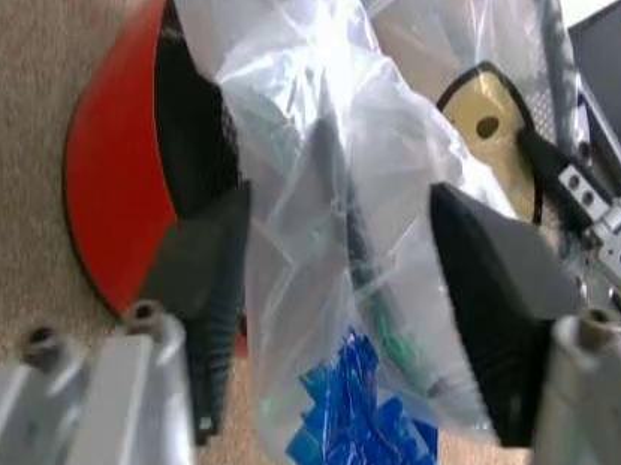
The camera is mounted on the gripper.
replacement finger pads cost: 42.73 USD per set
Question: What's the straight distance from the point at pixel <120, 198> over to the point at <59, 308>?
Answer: About 3.9 inches.

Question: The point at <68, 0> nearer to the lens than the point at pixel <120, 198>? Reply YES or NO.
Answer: NO.

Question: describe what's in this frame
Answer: A gripper's two dark fingers are on either side of a clear plastic bag with crumpled blue material at the bottom, with a red and black object behind it on a brownish floor.

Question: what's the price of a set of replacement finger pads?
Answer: 42.73 USD

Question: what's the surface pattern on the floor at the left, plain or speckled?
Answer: speckled brownish

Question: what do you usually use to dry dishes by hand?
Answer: a dish towel

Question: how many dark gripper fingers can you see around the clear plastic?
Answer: There are two dark gripper fingers.

